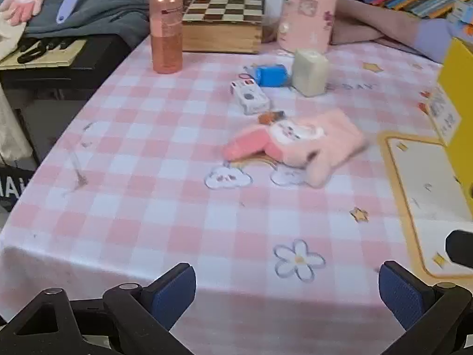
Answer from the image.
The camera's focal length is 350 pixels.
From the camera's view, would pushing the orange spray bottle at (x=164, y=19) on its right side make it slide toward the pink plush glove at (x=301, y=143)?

no

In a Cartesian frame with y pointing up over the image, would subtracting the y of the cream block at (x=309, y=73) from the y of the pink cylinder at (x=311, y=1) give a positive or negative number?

positive

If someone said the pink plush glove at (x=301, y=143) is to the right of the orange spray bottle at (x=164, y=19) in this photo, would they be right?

yes

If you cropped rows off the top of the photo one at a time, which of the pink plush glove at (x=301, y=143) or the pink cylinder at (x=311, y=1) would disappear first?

the pink cylinder

